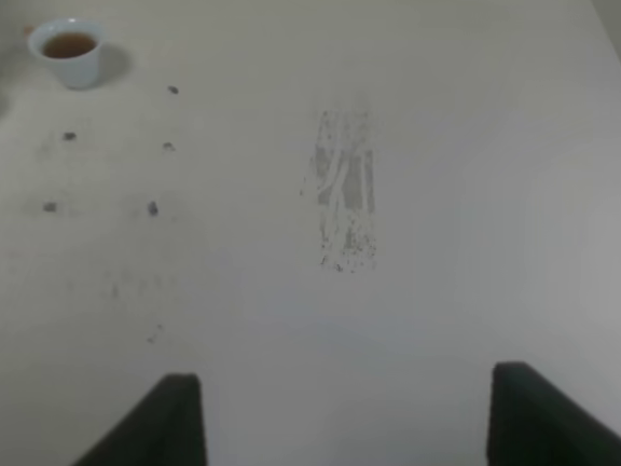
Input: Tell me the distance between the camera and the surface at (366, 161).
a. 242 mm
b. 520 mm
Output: b.
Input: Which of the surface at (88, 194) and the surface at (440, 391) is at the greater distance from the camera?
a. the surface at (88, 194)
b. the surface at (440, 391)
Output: a.
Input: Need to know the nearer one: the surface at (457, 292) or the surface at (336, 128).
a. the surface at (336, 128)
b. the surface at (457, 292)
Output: b.
